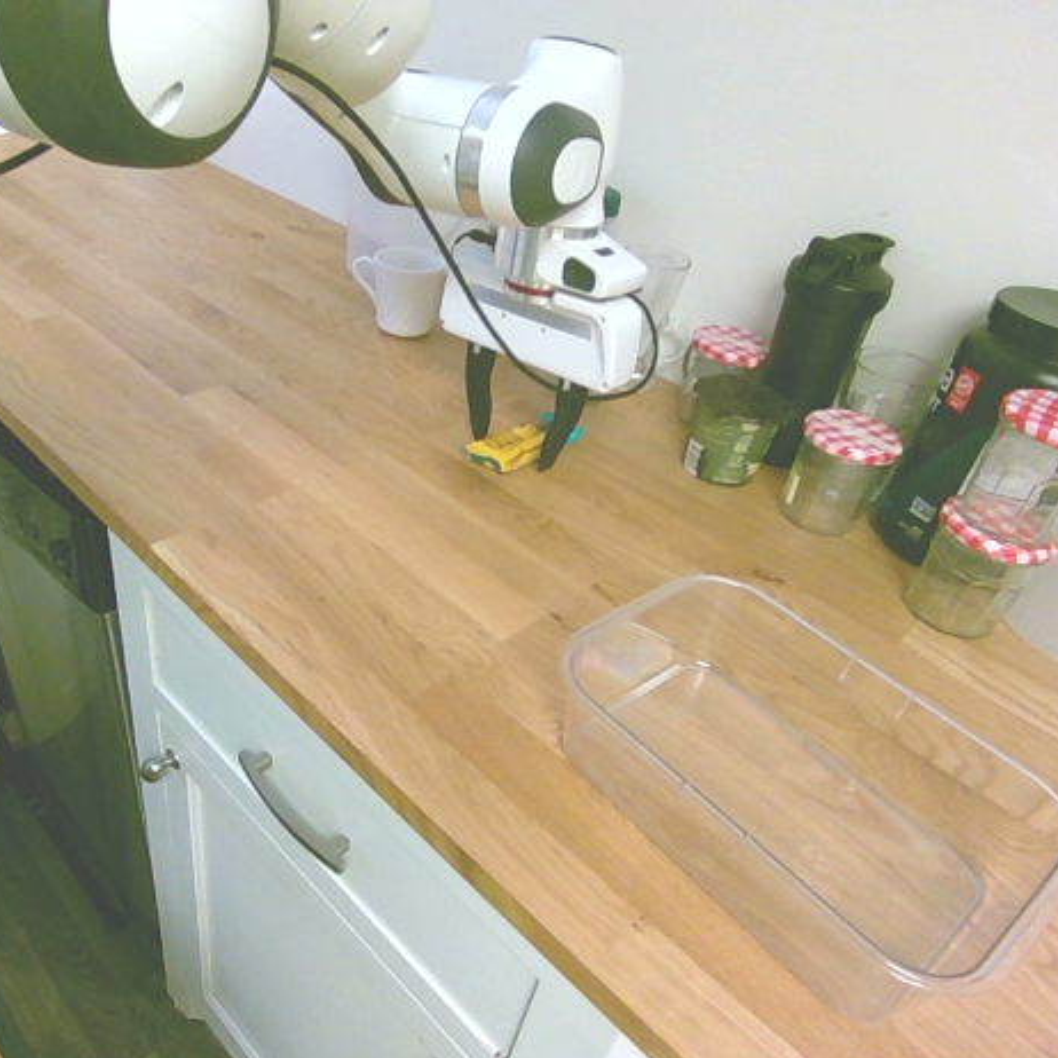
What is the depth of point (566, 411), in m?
0.789
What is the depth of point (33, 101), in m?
0.301
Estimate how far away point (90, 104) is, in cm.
29.0
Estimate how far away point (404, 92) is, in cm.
64.9
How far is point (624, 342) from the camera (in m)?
0.730
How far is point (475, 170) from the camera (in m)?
0.628
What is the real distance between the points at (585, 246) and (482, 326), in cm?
12.8
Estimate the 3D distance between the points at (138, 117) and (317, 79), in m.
0.189
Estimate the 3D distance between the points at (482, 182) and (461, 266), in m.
0.185
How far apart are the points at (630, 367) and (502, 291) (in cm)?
13.5
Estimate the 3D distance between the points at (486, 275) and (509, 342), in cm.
6.2
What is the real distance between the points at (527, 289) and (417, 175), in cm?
14.6
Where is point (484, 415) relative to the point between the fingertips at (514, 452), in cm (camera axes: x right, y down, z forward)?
-2.8, -3.7, 0.9
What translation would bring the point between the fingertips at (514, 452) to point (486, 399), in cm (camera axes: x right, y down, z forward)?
-2.6, -5.1, 0.1
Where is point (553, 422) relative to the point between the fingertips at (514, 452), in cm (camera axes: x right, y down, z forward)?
2.8, -2.0, -6.0
